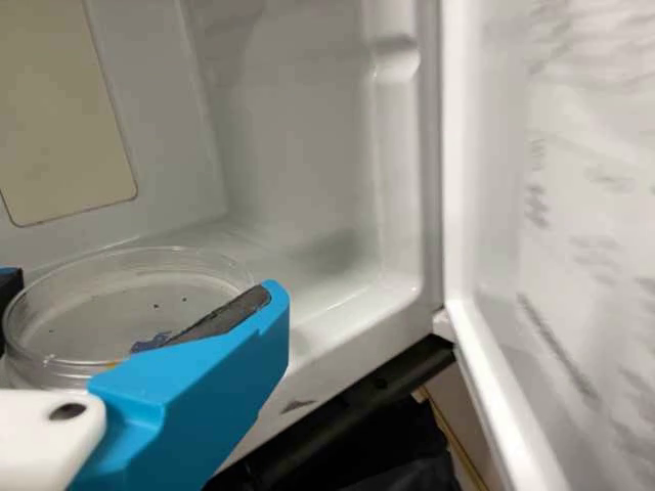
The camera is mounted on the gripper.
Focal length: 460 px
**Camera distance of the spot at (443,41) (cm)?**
Approximately 22.6 cm

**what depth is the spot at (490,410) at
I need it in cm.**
Approximately 19.2 cm

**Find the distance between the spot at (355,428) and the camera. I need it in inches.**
Approximately 10.3 in

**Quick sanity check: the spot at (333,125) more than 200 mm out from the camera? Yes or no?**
Yes

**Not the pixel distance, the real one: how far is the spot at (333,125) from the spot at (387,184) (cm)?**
Approximately 5.8 cm

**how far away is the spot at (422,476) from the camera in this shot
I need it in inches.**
Approximately 10.2 in

